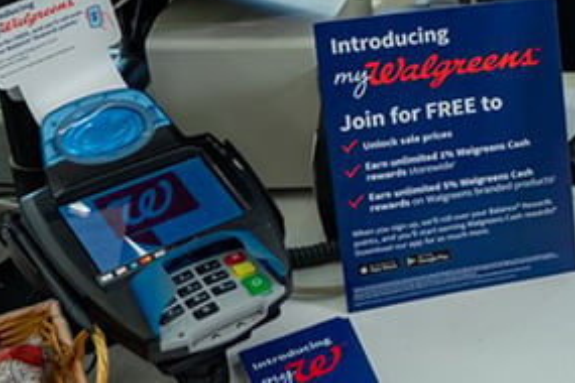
### What is the depth value of the payment terminal at (154,228)?
1021 mm, roughly.

### Tell me how far into the scene the card reader keypad at (216,295) sits, measured from the camera.
Its depth is about 991 mm.

### Compute the depth of the card reader screen at (148,216) in camera coordinates.
Approximately 1028 mm.

